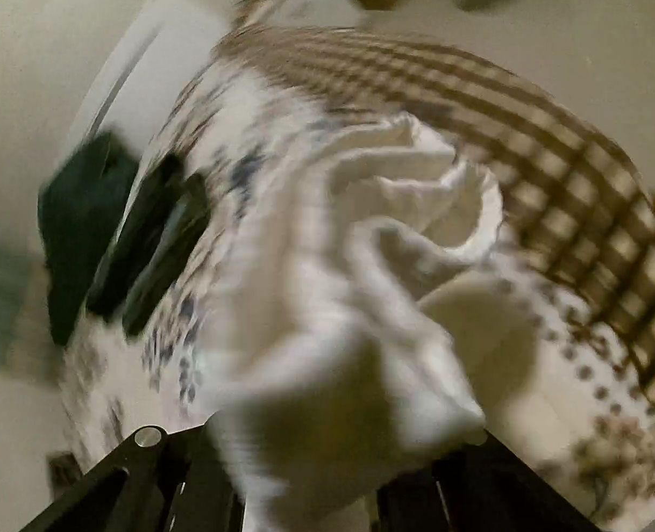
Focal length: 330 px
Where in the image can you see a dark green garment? (80, 225)
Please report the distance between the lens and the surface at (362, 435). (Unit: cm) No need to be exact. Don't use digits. seven centimetres
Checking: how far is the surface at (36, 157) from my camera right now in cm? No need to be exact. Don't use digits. one hundred twenty-nine centimetres
